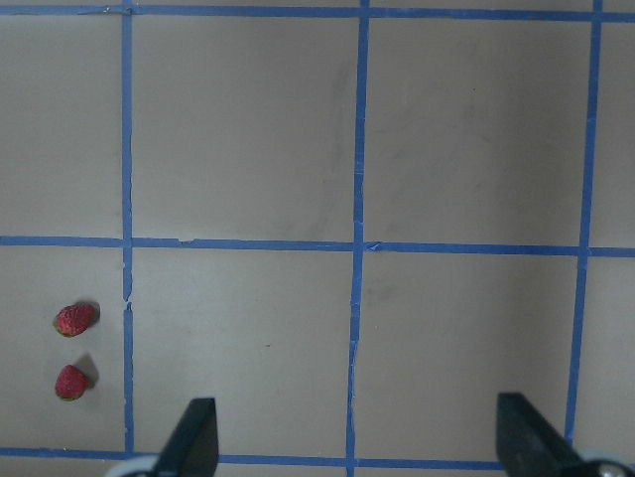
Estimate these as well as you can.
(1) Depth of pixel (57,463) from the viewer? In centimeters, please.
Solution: Around 50.5 cm.
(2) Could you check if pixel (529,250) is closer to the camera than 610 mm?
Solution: Yes
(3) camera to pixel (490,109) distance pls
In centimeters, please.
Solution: Somewhere near 46.4 cm.
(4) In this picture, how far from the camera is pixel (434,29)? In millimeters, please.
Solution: 458 mm from the camera.
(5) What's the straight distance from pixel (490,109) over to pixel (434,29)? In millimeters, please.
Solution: Estimated: 98 mm.
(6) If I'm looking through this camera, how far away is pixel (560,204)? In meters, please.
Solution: 0.471 m.
